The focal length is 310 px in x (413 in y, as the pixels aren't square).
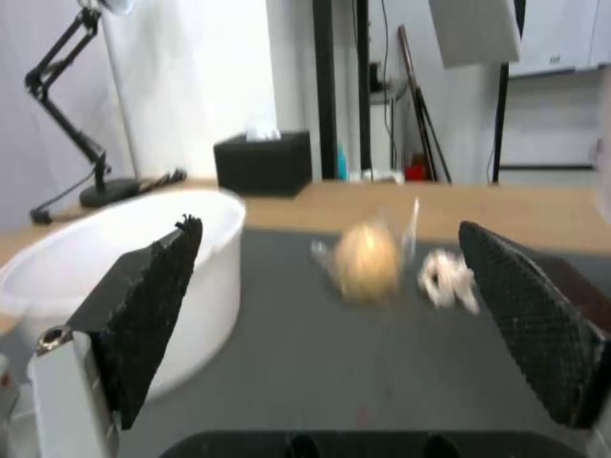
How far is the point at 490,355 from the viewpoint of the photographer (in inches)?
11.31

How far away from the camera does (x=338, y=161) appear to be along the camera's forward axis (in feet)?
3.017

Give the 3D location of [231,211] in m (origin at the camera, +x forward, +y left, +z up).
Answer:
(0.370, 0.087, 0.015)

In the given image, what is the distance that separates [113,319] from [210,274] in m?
0.209

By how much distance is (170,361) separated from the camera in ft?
0.874

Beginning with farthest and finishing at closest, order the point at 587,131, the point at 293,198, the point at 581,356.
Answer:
the point at 587,131 → the point at 293,198 → the point at 581,356

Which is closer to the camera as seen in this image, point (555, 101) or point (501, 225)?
point (501, 225)

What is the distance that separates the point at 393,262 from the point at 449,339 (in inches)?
3.29

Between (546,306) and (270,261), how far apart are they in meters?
0.400

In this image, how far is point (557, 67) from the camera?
7.146 feet

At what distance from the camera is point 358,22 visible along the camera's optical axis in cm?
124.2

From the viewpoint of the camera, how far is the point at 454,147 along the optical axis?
2.733 m

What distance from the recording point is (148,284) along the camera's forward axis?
8.5 centimetres

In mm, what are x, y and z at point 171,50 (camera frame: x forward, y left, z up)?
(843, 365, 365)

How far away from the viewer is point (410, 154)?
2.917 meters

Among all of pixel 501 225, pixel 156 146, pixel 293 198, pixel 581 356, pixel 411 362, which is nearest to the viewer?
pixel 581 356

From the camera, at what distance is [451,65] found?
5.926 feet

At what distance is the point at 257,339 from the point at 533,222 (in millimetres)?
438

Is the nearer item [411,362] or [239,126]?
[411,362]

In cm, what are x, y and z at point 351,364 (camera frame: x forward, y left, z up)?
(29.5, -4.4, -9.7)

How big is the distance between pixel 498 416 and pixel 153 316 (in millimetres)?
267

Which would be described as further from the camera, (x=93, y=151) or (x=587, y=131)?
(x=587, y=131)

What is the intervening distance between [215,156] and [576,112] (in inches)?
110.46
